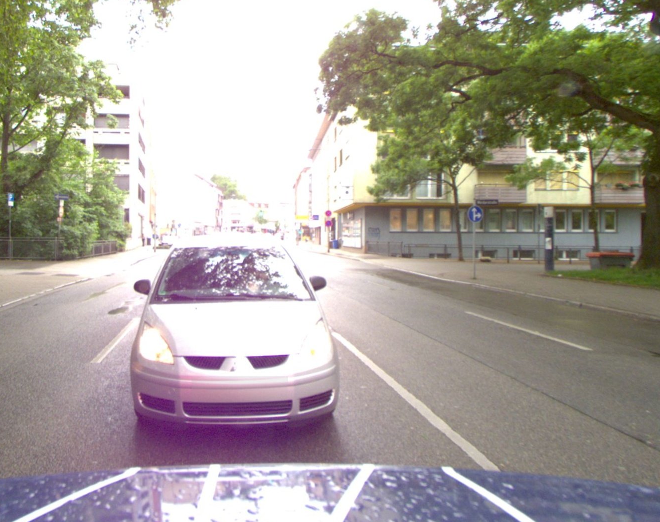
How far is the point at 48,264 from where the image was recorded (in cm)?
1950

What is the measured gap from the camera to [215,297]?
19.3 ft

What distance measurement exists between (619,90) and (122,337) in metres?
21.2

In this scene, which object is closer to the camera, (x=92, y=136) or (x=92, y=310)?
(x=92, y=310)

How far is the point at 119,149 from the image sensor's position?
139 feet

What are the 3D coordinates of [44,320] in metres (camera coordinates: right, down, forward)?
(-5.65, 1.21, 7.97)

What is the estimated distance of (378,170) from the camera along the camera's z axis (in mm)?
29803

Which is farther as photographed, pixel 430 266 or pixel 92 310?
pixel 430 266

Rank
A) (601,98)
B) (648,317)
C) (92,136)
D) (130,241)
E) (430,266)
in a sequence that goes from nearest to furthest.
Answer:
(648,317) < (601,98) < (430,266) < (130,241) < (92,136)

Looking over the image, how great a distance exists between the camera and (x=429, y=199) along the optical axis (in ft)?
119

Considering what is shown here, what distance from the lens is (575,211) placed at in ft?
134

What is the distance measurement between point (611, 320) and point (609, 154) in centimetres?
2537

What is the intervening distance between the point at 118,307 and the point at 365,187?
27.1 meters

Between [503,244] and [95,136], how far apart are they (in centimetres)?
3745

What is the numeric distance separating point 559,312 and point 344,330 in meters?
5.89

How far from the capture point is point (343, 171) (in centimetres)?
4019

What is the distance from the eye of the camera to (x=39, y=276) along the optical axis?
1528 centimetres

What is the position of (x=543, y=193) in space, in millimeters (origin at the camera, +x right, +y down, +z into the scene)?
(15005, -5144, 38789)

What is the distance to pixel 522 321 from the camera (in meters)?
10.2

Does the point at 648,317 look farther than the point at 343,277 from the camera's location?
No

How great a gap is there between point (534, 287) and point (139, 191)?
1649 inches

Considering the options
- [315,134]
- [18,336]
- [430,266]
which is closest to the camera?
[18,336]

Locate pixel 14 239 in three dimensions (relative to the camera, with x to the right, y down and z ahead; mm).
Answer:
(-18795, -1186, 23346)
